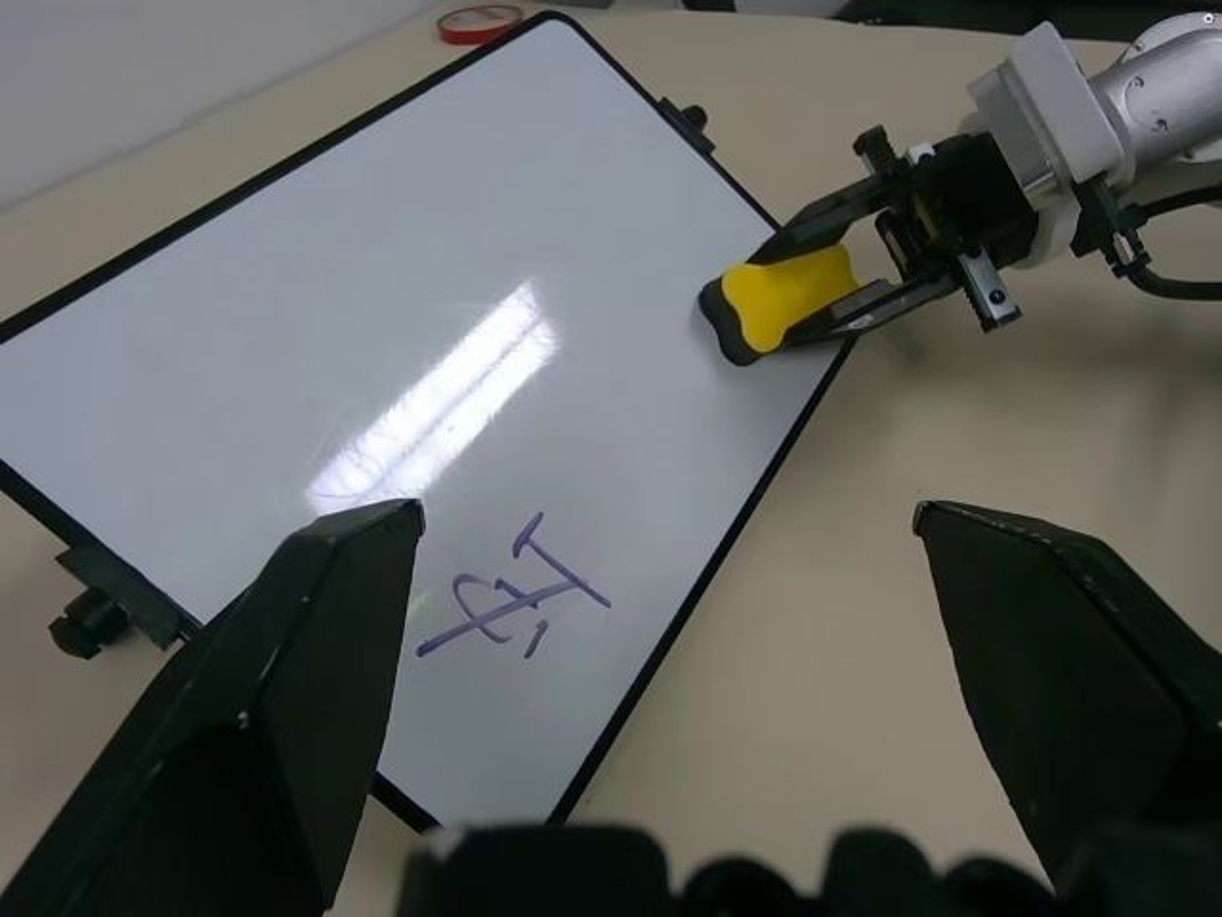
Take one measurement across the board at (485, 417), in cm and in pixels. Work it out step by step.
True span ≈ 20.6 cm
Opposite edges: (220, 200), (699, 591)
Apparent span = sqrt((699 - 220)^2 + (591 - 200)^2) = 618 px
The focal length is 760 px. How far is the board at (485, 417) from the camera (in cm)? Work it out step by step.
Distance = focal length * true span / apparent span = 760 * 20.6 / 618 = 25.3 cm
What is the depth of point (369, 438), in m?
0.232
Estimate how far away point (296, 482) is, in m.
0.217
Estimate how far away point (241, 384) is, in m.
0.219
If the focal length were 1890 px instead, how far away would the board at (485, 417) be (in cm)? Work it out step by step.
Distance = focal length * true span / apparent span = 1890 * 20.6 / 618 = 63.0 cm
